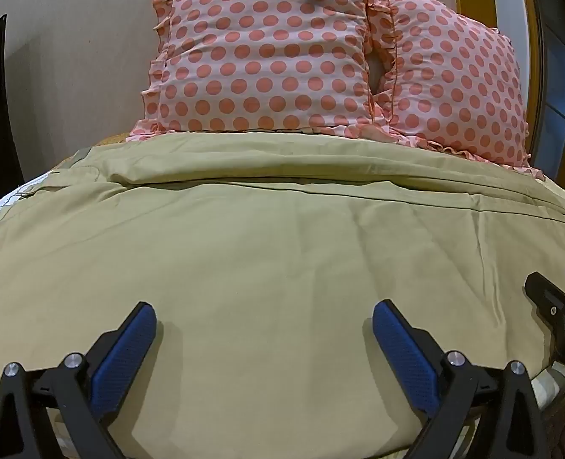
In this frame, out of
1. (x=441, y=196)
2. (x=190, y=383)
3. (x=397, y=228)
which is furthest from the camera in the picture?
(x=441, y=196)

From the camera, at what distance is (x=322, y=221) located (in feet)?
0.60

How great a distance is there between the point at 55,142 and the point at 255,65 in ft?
2.27

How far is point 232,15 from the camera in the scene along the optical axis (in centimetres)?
36.2

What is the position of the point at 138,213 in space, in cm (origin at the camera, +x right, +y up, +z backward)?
(-11.9, 1.4, -19.1)

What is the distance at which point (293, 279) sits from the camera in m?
0.14

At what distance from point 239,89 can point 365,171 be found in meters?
0.30

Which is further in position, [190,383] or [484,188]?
[484,188]

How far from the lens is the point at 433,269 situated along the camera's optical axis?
0.466 feet

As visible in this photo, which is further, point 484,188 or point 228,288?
point 484,188

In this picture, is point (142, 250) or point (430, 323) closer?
point (430, 323)

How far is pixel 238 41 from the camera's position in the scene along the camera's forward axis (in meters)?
0.38

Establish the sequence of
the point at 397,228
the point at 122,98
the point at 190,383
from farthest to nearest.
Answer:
the point at 122,98 → the point at 397,228 → the point at 190,383

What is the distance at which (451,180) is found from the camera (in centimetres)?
24.4

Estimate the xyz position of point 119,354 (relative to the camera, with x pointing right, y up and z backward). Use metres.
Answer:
(-0.054, -0.042, -0.067)

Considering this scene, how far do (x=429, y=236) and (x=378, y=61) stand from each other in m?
0.51

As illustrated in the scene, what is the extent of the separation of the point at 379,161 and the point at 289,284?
17.9 centimetres

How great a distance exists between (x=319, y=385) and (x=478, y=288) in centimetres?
11.8

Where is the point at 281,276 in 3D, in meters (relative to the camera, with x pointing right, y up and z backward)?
(0.000, -0.025, -0.137)

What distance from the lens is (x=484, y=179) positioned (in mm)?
259

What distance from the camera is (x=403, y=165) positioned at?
24.8cm

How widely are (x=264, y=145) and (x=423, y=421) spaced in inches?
12.28

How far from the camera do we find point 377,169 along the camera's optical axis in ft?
0.80
